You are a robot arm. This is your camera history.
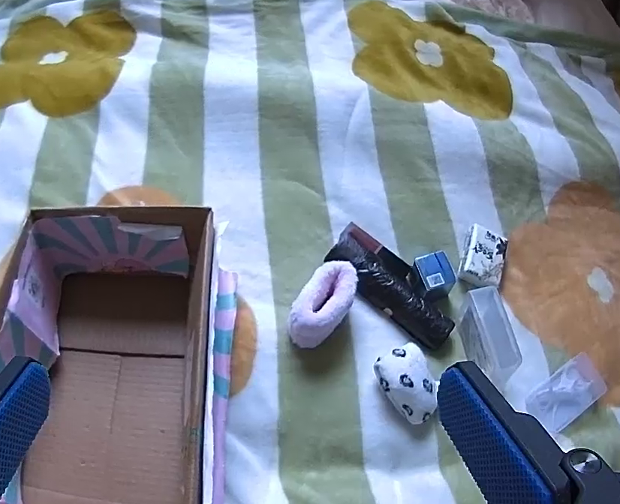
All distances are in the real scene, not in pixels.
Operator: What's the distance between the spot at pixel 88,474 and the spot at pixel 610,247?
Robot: Close to 65.2 cm.
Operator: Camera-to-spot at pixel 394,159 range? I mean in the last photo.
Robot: 53.9 cm, roughly.
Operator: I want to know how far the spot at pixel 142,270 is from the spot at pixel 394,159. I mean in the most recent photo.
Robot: I get 31.4 cm.
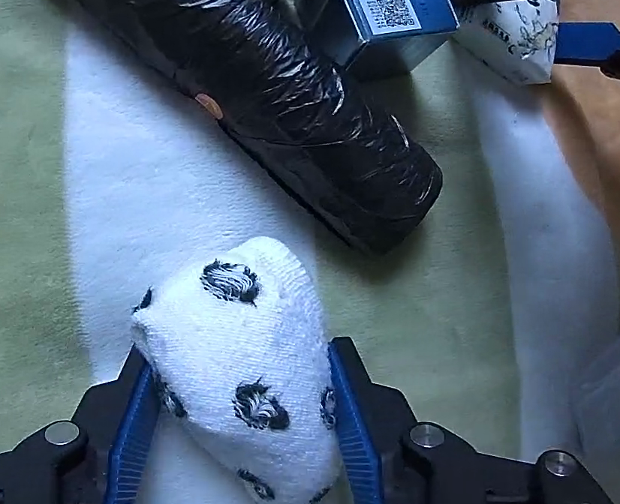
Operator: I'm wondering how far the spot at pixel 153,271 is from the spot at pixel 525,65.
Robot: They're about 14.0 cm apart.
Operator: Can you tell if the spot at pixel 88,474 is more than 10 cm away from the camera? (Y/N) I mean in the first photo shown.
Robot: Y.
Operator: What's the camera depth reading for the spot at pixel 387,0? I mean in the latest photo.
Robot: Roughly 10.2 cm from the viewpoint.
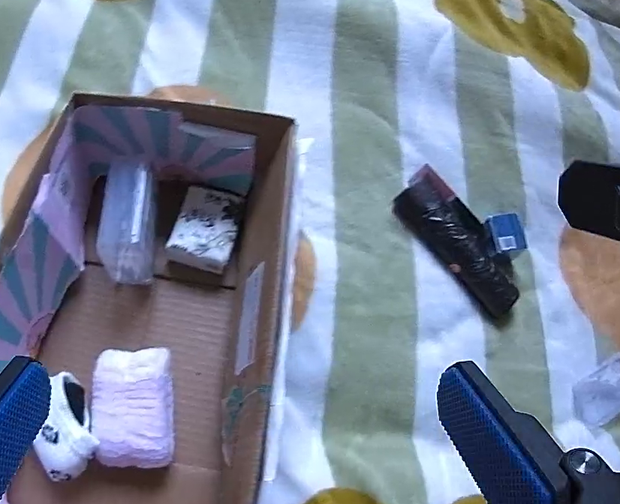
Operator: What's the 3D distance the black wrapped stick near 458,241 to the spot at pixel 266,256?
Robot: That's roughly 19.0 cm.
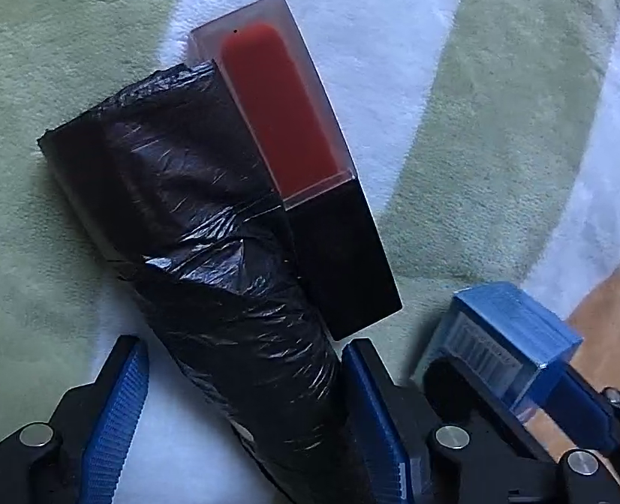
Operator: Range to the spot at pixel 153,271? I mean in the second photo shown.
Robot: The camera is 10.9 cm from the spot at pixel 153,271.
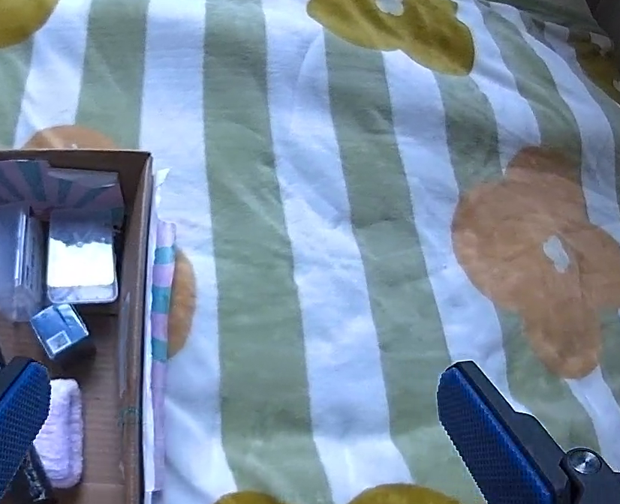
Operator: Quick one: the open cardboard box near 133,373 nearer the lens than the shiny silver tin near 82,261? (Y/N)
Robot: Y.
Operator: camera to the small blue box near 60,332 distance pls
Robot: Its depth is about 30.2 cm.
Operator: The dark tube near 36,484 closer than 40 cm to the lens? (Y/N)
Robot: Y.
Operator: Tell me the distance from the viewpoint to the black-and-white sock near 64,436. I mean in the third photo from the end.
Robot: 24.7 cm.
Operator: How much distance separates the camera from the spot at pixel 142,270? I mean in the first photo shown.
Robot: Its depth is about 42.1 cm.
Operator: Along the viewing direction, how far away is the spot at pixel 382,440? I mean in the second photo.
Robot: It's roughly 8.3 cm from the lens.
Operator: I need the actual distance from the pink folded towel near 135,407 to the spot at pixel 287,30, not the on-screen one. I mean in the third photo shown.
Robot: approx 38.9 cm
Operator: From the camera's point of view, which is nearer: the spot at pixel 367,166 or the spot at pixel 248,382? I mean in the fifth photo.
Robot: The spot at pixel 248,382, it seems.
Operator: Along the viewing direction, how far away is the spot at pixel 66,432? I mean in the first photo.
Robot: The camera is 33.6 cm from the spot at pixel 66,432.
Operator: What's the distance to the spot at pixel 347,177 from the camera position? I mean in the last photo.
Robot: Looks like 46.7 cm.
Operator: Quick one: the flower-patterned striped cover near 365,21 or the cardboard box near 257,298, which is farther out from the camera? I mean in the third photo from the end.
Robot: My answer is the flower-patterned striped cover.
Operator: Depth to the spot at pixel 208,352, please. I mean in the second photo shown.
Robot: That's 9.8 cm.
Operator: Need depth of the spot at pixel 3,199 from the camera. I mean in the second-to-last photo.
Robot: 7.9 cm from the camera.
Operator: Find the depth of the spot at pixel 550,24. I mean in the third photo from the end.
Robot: Its depth is about 53.9 cm.
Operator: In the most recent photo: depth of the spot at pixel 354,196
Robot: Its depth is about 46.2 cm.
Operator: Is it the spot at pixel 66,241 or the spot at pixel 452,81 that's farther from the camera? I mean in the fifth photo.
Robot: It's the spot at pixel 452,81.
